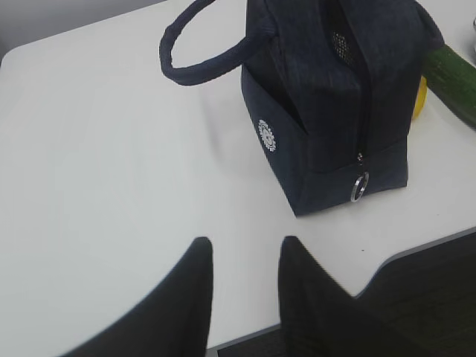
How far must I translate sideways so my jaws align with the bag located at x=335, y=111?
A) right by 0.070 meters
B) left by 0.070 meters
A) right by 0.070 meters

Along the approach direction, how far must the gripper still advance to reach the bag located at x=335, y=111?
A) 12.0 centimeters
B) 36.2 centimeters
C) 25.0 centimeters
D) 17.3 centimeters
D) 17.3 centimeters

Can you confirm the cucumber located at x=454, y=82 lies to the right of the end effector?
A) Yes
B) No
A) Yes

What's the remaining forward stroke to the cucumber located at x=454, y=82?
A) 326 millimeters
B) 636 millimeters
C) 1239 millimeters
A) 326 millimeters

